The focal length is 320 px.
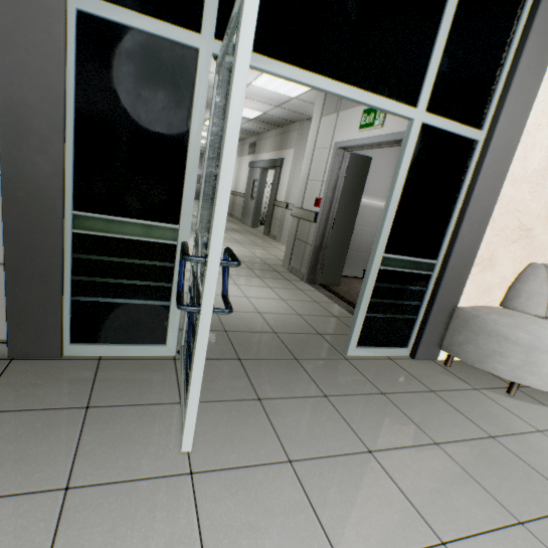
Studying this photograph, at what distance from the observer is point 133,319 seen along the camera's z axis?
7.18 ft

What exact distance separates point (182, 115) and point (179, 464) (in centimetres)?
192

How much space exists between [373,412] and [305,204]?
4.07 m

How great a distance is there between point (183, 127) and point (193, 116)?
0.29ft

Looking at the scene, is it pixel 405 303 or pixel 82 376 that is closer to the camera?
pixel 82 376

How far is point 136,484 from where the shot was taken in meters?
1.30

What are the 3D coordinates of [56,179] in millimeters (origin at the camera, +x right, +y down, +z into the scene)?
(-1227, -529, 1761)

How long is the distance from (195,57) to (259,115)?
308 inches

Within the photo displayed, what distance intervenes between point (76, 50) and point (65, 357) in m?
1.81

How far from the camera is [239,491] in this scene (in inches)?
54.5

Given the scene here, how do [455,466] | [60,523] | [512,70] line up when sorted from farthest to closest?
[512,70], [455,466], [60,523]

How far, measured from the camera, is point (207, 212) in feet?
5.48

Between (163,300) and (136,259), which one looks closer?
(136,259)

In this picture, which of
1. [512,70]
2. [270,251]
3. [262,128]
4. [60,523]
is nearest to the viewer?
[60,523]

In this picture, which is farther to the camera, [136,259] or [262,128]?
[262,128]

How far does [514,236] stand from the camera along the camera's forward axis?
3192 mm

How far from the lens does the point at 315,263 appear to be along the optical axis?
208 inches

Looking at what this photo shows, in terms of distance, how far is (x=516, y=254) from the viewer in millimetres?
3278

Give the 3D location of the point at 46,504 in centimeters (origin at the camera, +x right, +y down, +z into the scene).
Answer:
(-87, 88, 114)

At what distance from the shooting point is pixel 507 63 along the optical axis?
266cm

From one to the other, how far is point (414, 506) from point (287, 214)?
8.24 m

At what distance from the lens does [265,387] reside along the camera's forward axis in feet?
7.22

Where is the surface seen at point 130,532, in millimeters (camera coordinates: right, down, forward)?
(-532, 954, 1118)
